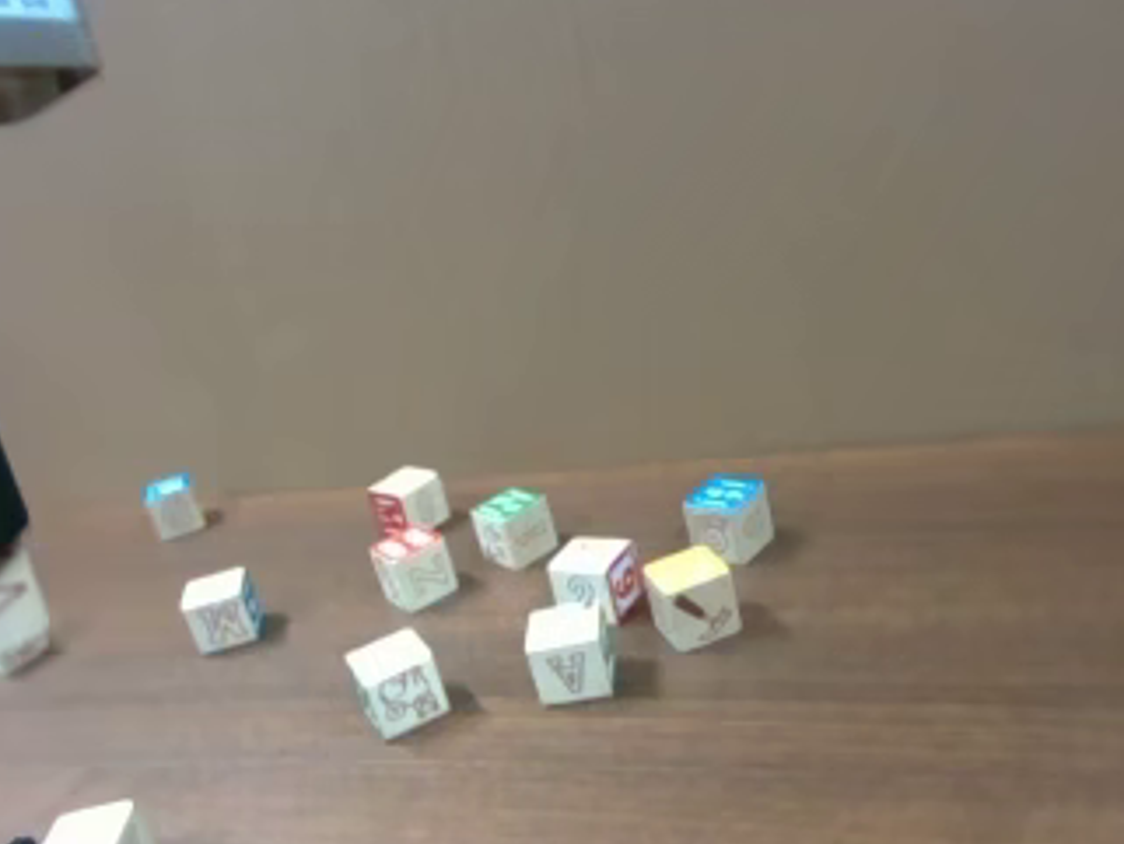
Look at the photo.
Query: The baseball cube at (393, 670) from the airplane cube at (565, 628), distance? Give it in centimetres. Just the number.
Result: 7.1
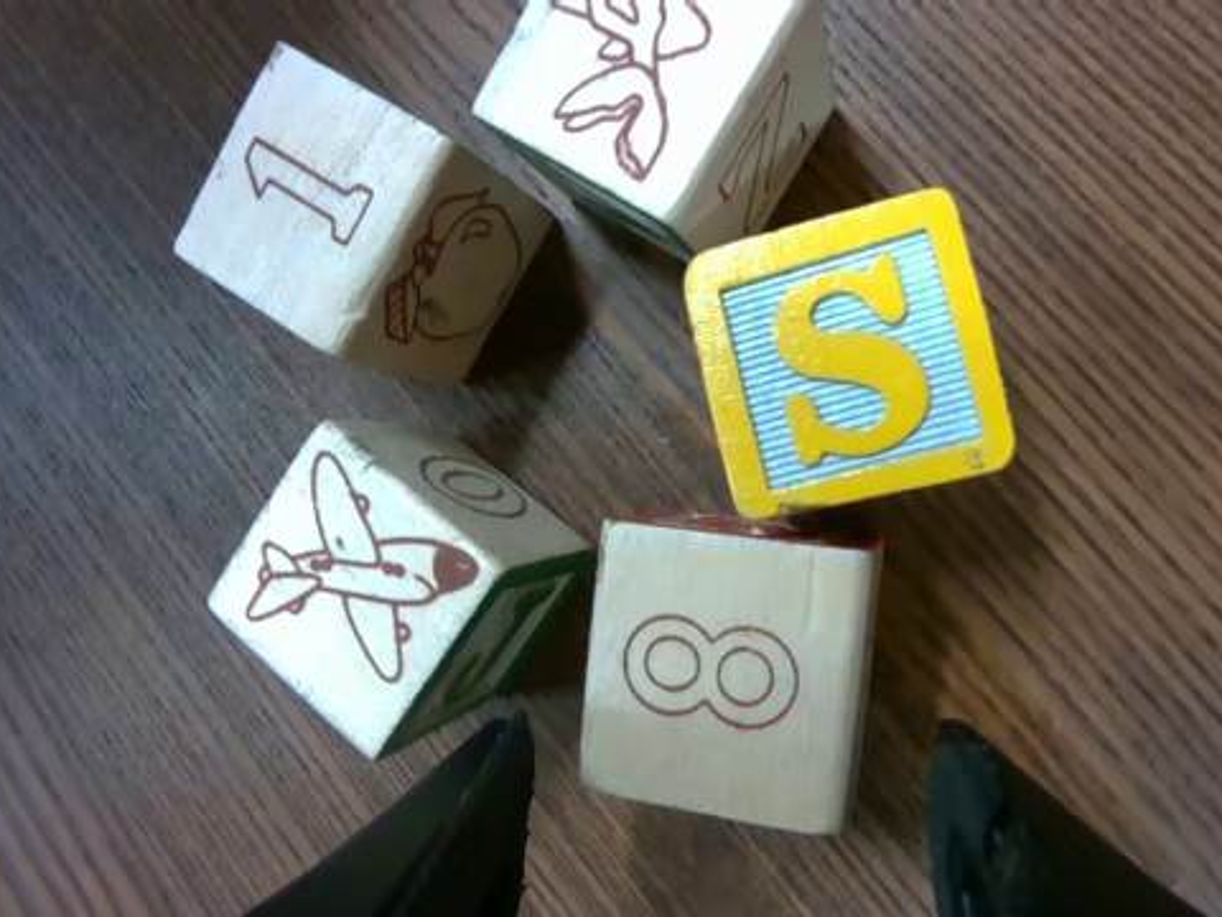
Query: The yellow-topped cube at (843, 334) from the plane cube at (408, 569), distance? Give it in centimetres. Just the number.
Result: 5.7
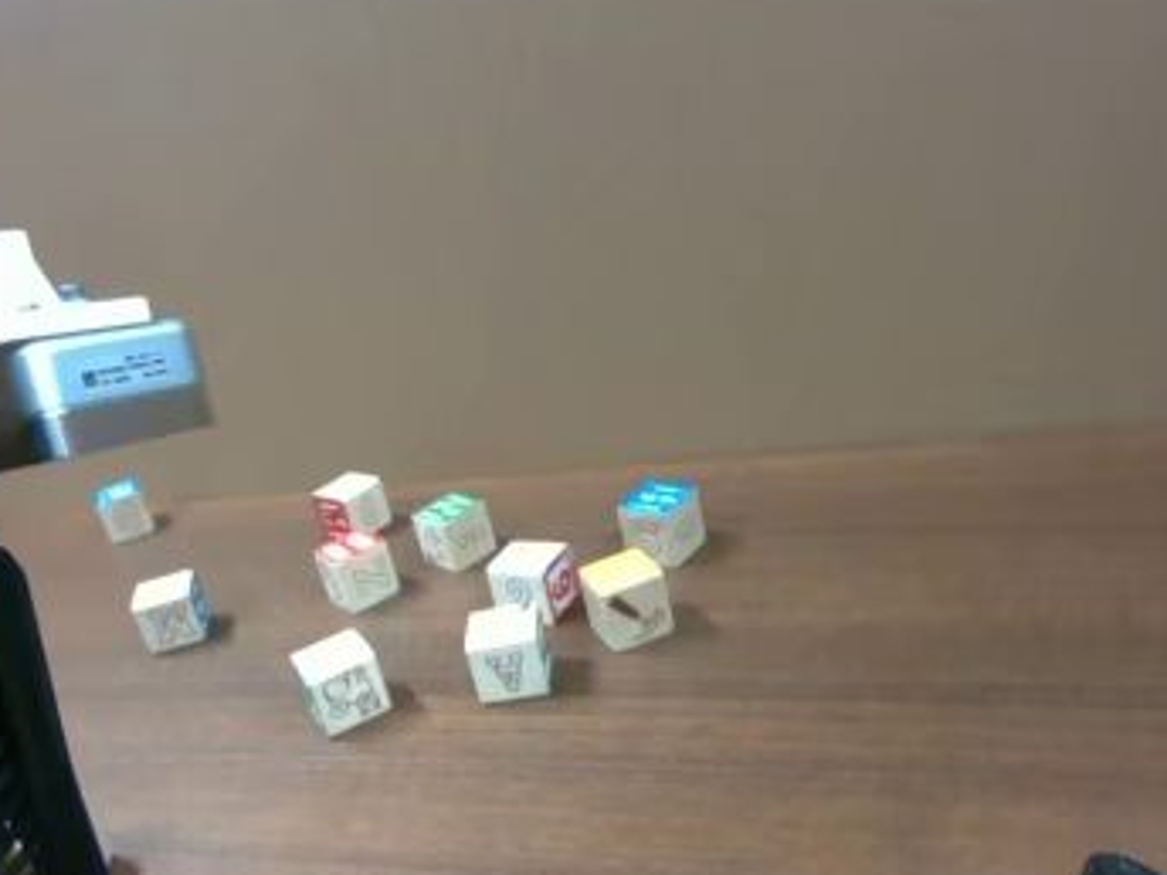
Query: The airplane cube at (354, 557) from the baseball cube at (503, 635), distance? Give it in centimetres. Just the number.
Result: 13.3
